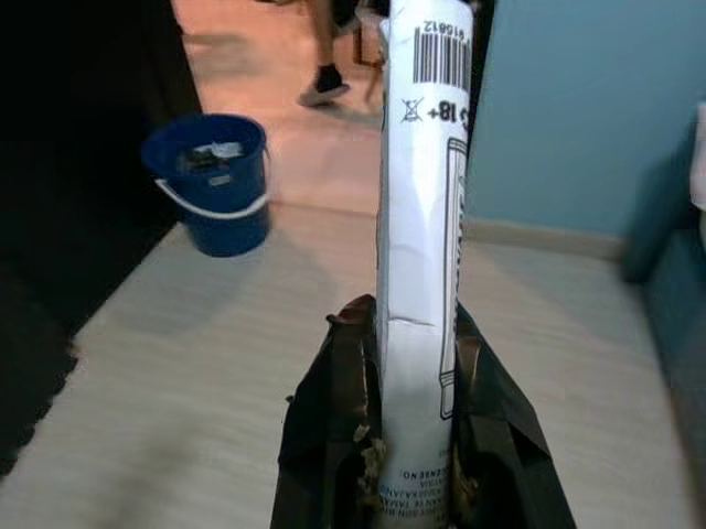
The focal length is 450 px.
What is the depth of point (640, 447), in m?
0.816
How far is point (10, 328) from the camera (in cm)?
81.3
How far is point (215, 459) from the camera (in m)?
0.828
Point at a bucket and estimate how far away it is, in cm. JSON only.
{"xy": [222, 201], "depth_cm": 103.9}
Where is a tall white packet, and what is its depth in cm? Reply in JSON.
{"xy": [427, 32], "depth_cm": 6.7}
